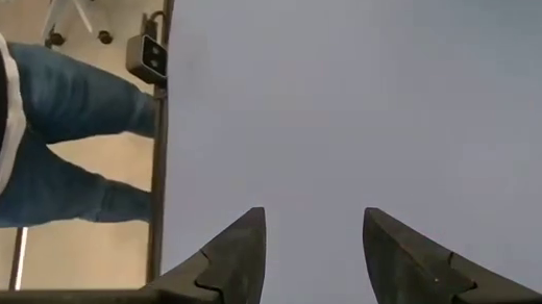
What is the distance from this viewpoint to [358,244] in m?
0.309

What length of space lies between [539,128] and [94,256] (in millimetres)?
1678

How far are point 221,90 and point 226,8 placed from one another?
0.116 m

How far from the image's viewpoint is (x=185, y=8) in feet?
1.570

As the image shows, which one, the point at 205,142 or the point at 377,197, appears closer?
the point at 377,197

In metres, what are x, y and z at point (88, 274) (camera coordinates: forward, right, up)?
(1.503, -0.819, -0.550)

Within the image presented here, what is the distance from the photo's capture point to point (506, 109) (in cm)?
28.8

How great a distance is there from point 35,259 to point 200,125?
1733 millimetres

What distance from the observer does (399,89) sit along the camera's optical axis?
1.086 feet

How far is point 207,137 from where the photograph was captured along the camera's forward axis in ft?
1.341

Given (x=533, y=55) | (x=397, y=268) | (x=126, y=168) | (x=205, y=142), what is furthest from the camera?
(x=126, y=168)

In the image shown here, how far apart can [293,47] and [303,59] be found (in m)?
0.023

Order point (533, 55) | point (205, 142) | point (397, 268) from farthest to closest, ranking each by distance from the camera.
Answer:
point (205, 142), point (533, 55), point (397, 268)

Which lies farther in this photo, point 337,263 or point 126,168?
point 126,168

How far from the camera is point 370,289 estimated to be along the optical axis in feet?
0.968

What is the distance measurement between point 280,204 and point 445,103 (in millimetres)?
188

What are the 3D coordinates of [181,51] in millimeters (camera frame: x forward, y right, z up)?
(461, -119, 135)

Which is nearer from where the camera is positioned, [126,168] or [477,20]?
[477,20]

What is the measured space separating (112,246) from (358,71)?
1.468 meters

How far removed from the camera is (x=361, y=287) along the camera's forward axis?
299 millimetres

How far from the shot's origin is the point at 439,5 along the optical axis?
1.105 ft

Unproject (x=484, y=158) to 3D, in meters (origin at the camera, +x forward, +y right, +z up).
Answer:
(0.286, 0.187, -0.006)

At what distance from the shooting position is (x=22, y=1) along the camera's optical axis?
2.177 meters
